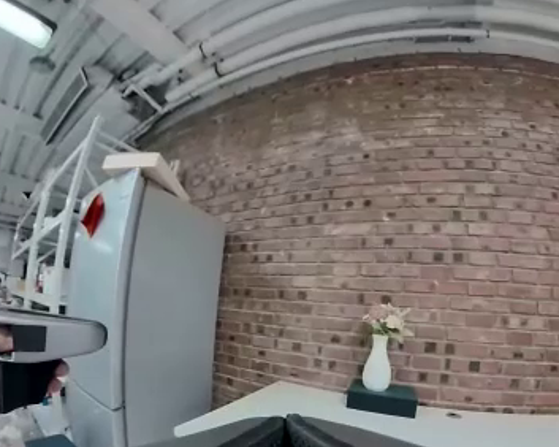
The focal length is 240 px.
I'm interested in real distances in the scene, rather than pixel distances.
1. distance from point (x=290, y=126) to point (x=159, y=110)?
4.2 feet
2. Can you tell if point (x=140, y=113) is more than 3 feet away from the camera? Return a boolean.
True
3. What's the distance from my viewpoint to point (x=371, y=99)?
4.3 feet
4. need distance point (x=140, y=113) to point (x=371, y=99)
6.5 feet
5. Distance from camera to point (x=225, y=95): does it exceed 14 feet? Return a boolean.
False
6. Point (x=290, y=126): how much farther than point (x=258, y=286)?
1.0 feet
7. Give the depth of point (x=159, y=110) relative to the camera.
6.5 feet
8. What's the camera's distance to point (x=287, y=203)?
4.2 feet
